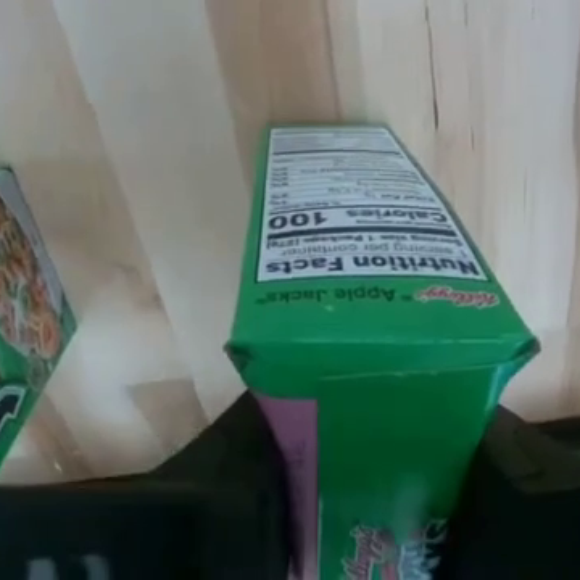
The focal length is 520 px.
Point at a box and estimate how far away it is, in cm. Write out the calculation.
Position in the image: (382, 340)
Endpoints: (233, 333), (508, 380)
Size in the image = sqrt((508 - 233)^2 + (380 - 333)^2) = 279 px
Physical size: about 3.8 cm
Distance = focal length * physical size / size in the image = 520 * 3.8 / 279 = 7.1 cm
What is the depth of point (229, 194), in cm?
18.6
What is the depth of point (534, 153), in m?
0.180
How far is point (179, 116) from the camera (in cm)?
17.0
